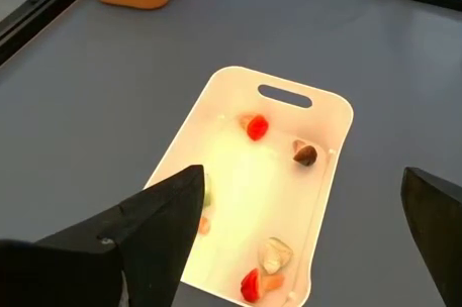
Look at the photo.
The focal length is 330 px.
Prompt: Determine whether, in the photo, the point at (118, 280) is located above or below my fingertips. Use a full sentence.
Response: The point at (118, 280) appears below the fingertips in the photo.

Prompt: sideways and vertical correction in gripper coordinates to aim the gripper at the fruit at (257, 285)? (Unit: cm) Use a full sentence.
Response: The in-plane displacement from the gripper axis to the fruit at (257, 285) amounts to 1.9 centimeters left and 15.2 centimeters down.

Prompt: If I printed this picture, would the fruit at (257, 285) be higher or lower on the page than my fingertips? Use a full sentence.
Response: The fruit at (257, 285) is lower in the picture.

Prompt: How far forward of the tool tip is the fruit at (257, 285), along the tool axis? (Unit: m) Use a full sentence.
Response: The fingertips would draw level with the fruit at (257, 285) after a forward move of 0.106 meters.

